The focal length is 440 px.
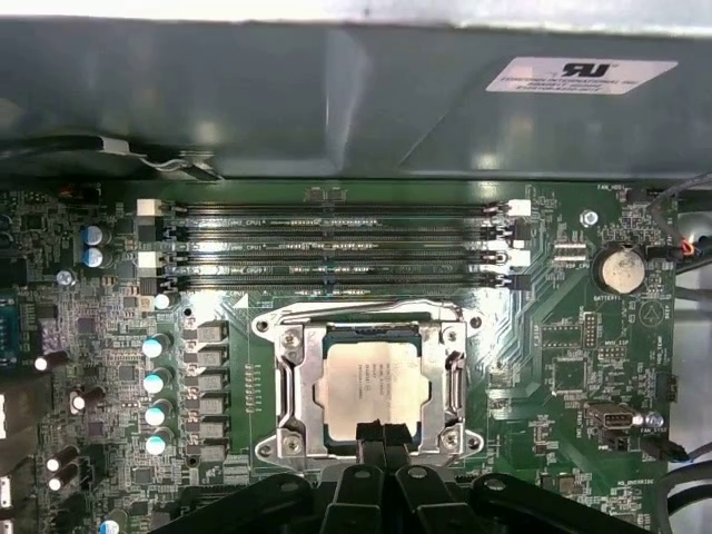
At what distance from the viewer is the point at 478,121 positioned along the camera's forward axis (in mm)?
115

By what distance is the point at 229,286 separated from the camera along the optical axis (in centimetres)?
19.1

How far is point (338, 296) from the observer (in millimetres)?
195

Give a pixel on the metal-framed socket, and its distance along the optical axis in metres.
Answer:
(290, 377), 0.191 metres

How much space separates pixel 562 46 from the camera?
2.81 inches

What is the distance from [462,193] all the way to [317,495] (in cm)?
13.8

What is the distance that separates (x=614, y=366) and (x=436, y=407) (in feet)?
0.29

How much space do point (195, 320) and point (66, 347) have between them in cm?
5.7

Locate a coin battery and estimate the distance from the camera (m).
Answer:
[622,269], 0.197 m

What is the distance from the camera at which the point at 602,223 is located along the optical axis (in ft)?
0.66

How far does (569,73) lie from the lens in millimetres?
83

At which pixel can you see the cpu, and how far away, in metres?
(371, 382), 0.190 metres

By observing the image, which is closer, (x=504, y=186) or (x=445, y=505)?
(x=445, y=505)

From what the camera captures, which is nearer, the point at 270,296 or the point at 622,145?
the point at 622,145

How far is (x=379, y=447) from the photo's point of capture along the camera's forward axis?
0.14m

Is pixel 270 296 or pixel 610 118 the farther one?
pixel 270 296

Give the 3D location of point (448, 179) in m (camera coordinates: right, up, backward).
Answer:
(0.040, 0.040, -0.191)

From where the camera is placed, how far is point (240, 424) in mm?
195

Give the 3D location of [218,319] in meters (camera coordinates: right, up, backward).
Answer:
(-0.060, -0.021, -0.192)

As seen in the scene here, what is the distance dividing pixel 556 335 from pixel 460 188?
0.08 meters
